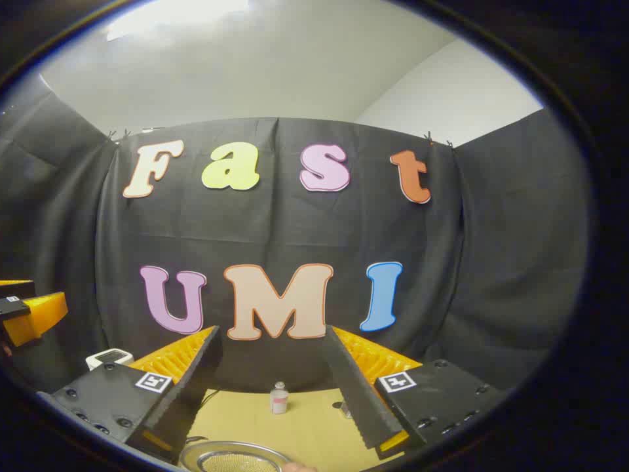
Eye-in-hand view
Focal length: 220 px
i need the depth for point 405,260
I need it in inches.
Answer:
Close to 31.9 inches.
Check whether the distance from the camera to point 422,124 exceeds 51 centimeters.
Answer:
Yes.
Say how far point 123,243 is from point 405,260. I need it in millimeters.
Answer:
Approximately 1091 millimeters.
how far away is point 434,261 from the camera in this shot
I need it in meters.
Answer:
Maybe 0.840 meters.
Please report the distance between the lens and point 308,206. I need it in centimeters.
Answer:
Approximately 74.8 centimeters.
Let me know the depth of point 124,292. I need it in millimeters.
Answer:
It's about 515 millimeters away.
